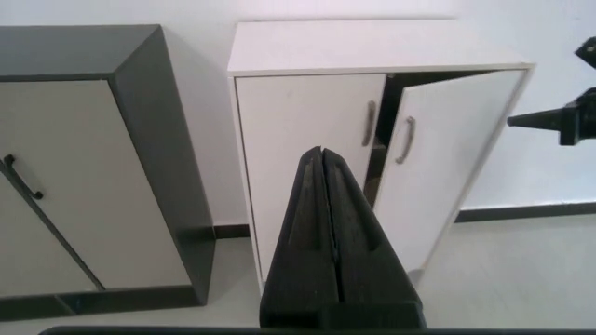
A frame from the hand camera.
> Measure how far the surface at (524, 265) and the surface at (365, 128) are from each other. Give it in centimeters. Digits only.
93.6
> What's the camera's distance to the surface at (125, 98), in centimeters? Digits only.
50.3
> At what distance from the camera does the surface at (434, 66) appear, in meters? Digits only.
0.491
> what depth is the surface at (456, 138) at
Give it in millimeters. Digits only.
584
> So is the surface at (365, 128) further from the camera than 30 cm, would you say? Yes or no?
yes
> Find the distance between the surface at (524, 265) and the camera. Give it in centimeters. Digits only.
106.3
